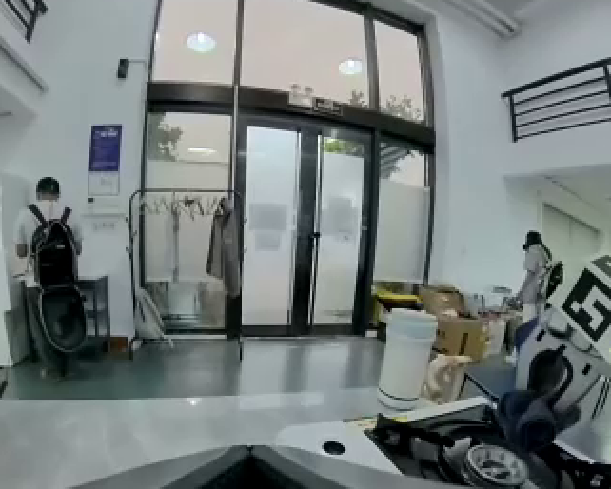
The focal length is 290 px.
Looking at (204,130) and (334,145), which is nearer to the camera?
(204,130)

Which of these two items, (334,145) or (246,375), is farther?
(334,145)

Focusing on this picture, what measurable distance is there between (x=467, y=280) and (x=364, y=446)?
3856 mm

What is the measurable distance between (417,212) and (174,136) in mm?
2926

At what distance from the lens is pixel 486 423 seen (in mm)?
289

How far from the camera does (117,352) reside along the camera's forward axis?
6.892 ft

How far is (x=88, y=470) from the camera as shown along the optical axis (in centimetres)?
21.3

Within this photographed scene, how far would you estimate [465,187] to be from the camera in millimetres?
3548

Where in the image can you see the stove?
[484, 459]

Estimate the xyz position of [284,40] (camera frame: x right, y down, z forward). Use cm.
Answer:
(-14.8, -233.8, 310.1)

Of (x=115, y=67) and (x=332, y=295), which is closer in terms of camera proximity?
(x=115, y=67)

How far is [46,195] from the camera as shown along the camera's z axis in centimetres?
162.2

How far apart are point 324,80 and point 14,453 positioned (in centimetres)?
377.9

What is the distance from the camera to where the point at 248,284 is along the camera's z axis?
9.635 feet

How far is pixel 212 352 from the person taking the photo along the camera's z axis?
2399 millimetres

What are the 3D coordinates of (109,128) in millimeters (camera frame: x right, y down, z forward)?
(-1692, -1142, 2225)

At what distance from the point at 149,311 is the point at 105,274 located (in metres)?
0.510

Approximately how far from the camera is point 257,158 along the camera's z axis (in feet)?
9.804
